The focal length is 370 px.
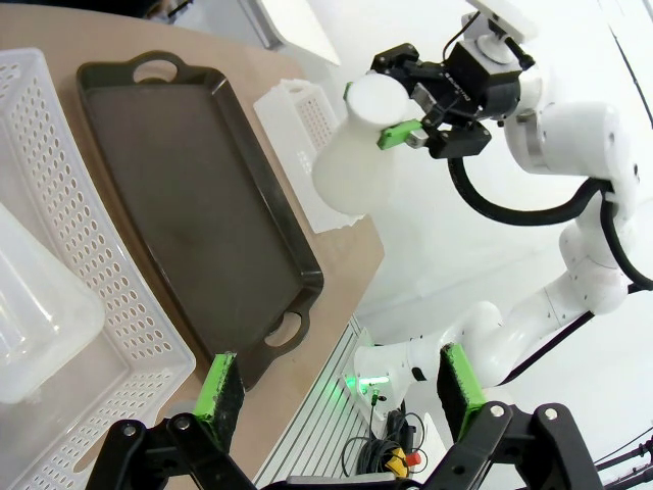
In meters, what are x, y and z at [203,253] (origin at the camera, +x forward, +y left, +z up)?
(0.415, 0.143, -0.006)

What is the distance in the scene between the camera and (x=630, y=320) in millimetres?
1246

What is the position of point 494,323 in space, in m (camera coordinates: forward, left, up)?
(0.839, -0.414, -0.183)

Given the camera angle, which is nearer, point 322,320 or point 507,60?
point 507,60

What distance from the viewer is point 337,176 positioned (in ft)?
1.196

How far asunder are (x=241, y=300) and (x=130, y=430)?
14.26 inches

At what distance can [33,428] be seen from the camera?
0.186 meters

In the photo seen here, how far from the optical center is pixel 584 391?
1394 millimetres

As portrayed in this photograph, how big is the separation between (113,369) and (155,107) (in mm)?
312

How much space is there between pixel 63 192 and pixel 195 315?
0.191 meters

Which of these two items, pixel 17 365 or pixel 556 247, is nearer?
pixel 17 365

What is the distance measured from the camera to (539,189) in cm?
140.8

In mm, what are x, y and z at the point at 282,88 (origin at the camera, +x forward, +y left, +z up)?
(595, 76, 276)

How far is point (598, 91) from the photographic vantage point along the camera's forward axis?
112.1cm

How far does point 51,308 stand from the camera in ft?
0.588

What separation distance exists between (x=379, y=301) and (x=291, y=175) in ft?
4.220

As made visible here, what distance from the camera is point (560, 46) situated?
3.652 ft

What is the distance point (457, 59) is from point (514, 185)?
1.311m

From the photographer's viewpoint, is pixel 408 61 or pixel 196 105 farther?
pixel 196 105

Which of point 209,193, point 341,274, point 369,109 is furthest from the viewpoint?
point 341,274

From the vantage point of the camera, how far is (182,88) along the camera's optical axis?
0.465 m

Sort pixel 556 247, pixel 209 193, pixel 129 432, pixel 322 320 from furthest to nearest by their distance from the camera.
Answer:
pixel 556 247
pixel 322 320
pixel 209 193
pixel 129 432

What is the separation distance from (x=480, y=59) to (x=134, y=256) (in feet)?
1.254
